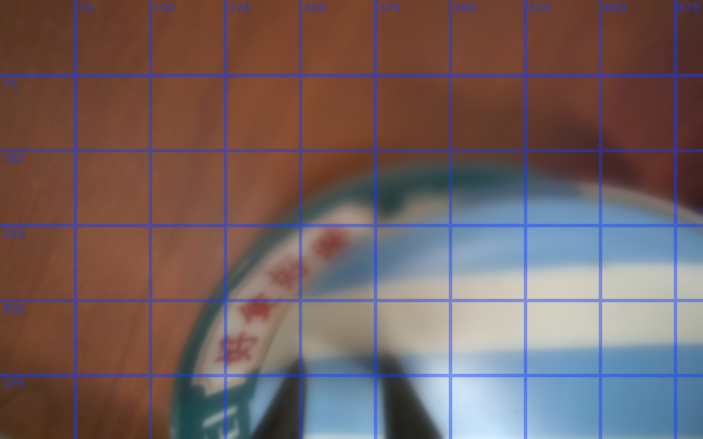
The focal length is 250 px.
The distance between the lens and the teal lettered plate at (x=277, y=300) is 8.8 cm.
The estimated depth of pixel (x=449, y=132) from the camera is 10.8 cm.
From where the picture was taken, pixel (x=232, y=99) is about 9.8 cm away.
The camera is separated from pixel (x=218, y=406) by 9.5 cm.
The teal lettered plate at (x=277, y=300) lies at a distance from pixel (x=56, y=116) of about 10.8 cm.
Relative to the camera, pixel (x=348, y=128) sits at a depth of 10.4 cm.
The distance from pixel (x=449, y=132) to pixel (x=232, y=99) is 9.1 cm.
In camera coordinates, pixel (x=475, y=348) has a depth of 8.9 cm.
